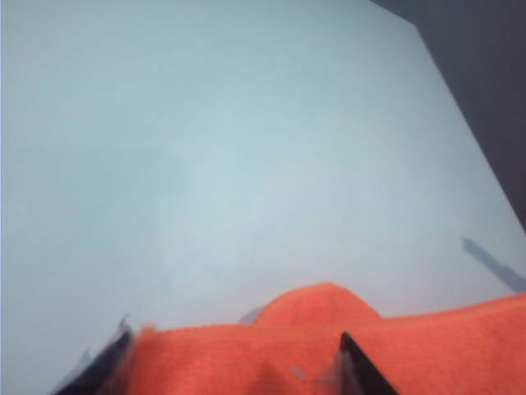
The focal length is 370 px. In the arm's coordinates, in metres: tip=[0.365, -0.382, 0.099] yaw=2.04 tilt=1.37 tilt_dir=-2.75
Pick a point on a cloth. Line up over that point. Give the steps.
Cloth: pixel (246, 353)
Going straight down, the gripper lands: below the picture
Offset right in the picture: about 0.014 m
Offset up in the picture: about 0.020 m
Picture right, in the arm's axes = (cos(yaw), sin(yaw)) = (cos(2.04), sin(2.04)) = (-0.452, 0.892)
Picture up, in the arm's axes = (-sin(yaw), cos(yaw)) = (-0.892, -0.452)
Move = offset right * picture right + offset up * picture up = 0.014 * (-0.452, 0.892) + 0.020 * (-0.892, -0.452) = (-0.024, 0.003) m
New position = tip + move = (0.365, -0.382) + (-0.024, 0.003) = (0.341, -0.379) m
Distance to move = sqrt((-0.024)^2 + 0.003^2) = 0.024 m
Already lined up (within 0.02 m)? 0.024 >= 0.02, so no
